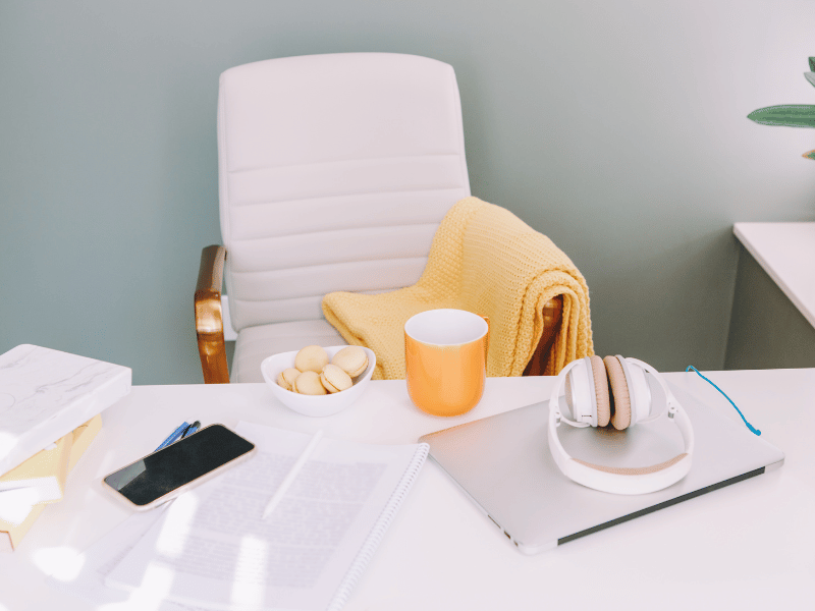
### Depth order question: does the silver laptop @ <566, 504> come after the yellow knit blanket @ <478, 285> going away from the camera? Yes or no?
no

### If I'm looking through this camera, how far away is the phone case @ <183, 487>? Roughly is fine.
808 mm

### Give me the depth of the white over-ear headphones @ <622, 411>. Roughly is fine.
817 mm

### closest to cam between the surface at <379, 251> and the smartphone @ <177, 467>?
the smartphone @ <177, 467>

